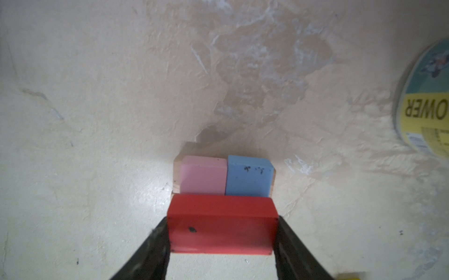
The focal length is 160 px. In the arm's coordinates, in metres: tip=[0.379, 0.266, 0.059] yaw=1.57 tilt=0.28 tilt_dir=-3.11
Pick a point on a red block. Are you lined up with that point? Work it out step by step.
Red block: at (214, 224)
Spot straight below the gripper: (220, 228)
Error right in the image ≈ -0.003 m
Error up in the image ≈ 0.008 m
Image right, in the arm's axes = (cos(yaw), sin(yaw)) = (cos(1.57), sin(1.57)) = (0.001, 1.000)
Image up, in the arm's axes = (-sin(yaw), cos(yaw)) = (-1.000, 0.001)
Move = error right × image right + error up × image up = -0.003 × (0.001, 1.000) + 0.008 × (-1.000, 0.001) = (-0.008, -0.003) m
Goal = tip + move = (0.379, 0.266) + (-0.008, -0.003) = (0.371, 0.263) m
Length of the move = √((-0.008)² + (-0.003)²) = 0.009 m
Lined up (within 0.02 m)? 0.009 < 0.02, so yes
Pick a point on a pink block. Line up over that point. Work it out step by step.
Pink block: at (203, 171)
Spot straight below the gripper: (220, 228)
Error right in the image ≈ -0.010 m
Error up in the image ≈ 0.029 m
Image right, in the arm's axes = (cos(yaw), sin(yaw)) = (cos(1.57), sin(1.57)) = (0.001, 1.000)
Image up, in the arm's axes = (-sin(yaw), cos(yaw)) = (-1.000, 0.001)
Move = error right × image right + error up × image up = -0.010 × (0.001, 1.000) + 0.029 × (-1.000, 0.001) = (-0.029, -0.010) m
Goal = tip + move = (0.379, 0.266) + (-0.029, -0.010) = (0.350, 0.256) m
Length of the move = √((-0.029)² + (-0.010)²) = 0.031 m
Lined up before the move (within 0.02 m)? 0.031 ≥ 0.02, so no
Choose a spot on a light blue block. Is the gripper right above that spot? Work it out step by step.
Light blue block: at (250, 171)
Spot straight below the gripper: (220, 228)
Error right in the image ≈ 0.019 m
Error up in the image ≈ 0.029 m
Image right, in the arm's axes = (cos(yaw), sin(yaw)) = (cos(1.57), sin(1.57)) = (0.001, 1.000)
Image up, in the arm's axes = (-sin(yaw), cos(yaw)) = (-1.000, 0.001)
Move = error right × image right + error up × image up = 0.019 × (0.001, 1.000) + 0.029 × (-1.000, 0.001) = (-0.029, 0.019) m
Goal = tip + move = (0.379, 0.266) + (-0.029, 0.019) = (0.350, 0.285) m
Length of the move = √((-0.029)² + 0.019²) = 0.035 m
Lined up (within 0.02 m)? 0.035 ≥ 0.02, so no
